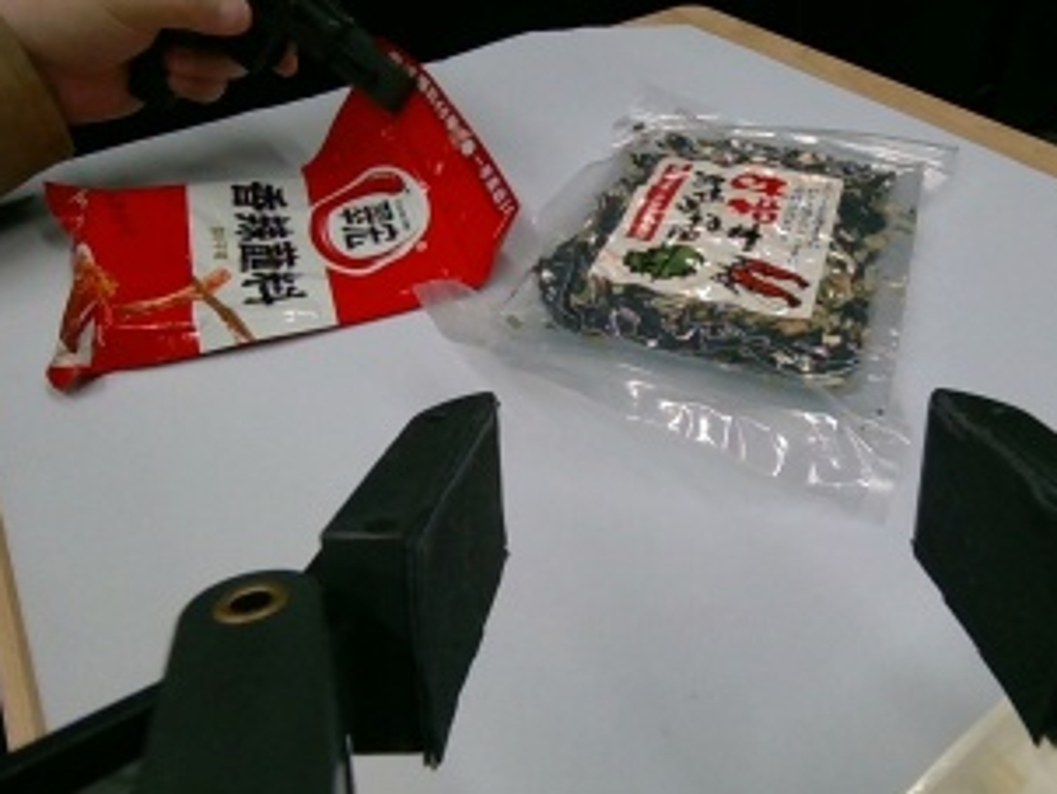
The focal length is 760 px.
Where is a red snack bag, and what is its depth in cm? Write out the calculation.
Location: (218, 264)
Edge pixels: (63, 311), (484, 148)
Size in the image = √((484 − 63)² + (311 − 148)²) = 451 px
True size ≈ 20.3 cm
Distance = focal length × true size / size in the image = 760 × 20.3 / 451 = 34.2 cm
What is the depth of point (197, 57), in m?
0.386
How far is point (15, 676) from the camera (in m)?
0.238
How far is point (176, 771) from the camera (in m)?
0.047
